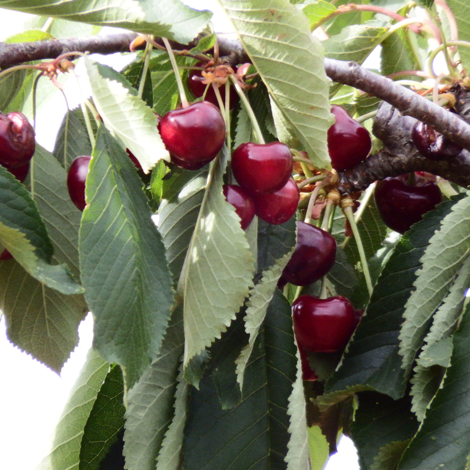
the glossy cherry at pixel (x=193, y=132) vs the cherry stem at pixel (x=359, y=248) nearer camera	The glossy cherry
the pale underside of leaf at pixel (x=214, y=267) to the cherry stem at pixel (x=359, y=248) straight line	10.3cm
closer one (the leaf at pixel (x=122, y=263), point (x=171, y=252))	The leaf at pixel (x=122, y=263)
